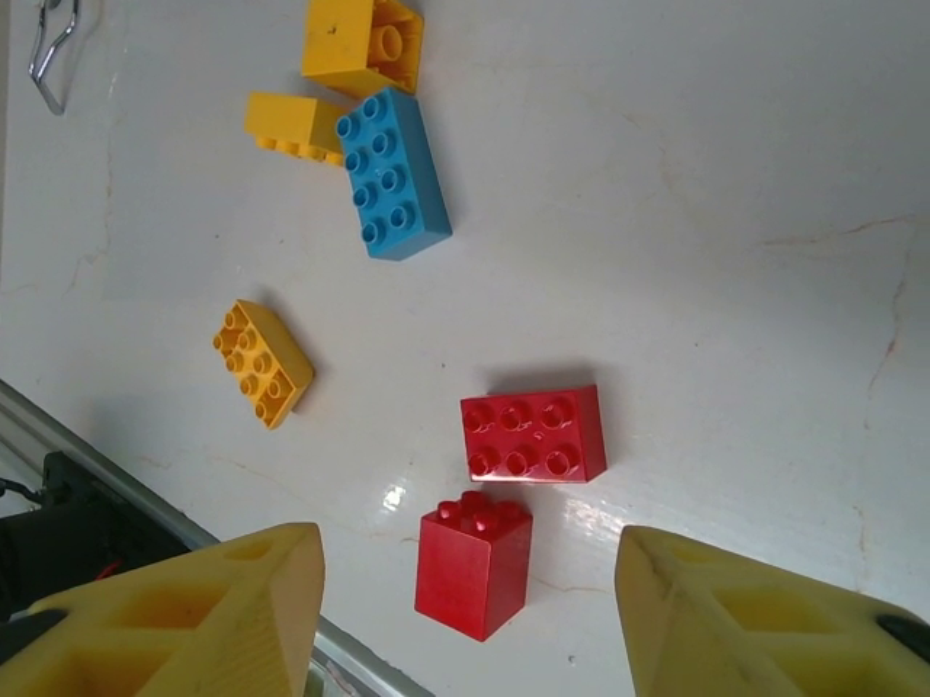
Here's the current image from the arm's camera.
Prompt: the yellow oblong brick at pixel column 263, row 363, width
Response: 3.7cm

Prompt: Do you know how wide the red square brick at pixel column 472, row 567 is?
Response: 4.3cm

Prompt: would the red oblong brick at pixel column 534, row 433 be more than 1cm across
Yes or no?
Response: Yes

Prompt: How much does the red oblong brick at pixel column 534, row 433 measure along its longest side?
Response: 5.1cm

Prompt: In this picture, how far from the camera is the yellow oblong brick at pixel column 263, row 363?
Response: 27.9cm

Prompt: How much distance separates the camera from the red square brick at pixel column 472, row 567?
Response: 20.2cm

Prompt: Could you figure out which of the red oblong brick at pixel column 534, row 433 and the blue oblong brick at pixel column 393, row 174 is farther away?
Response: The blue oblong brick

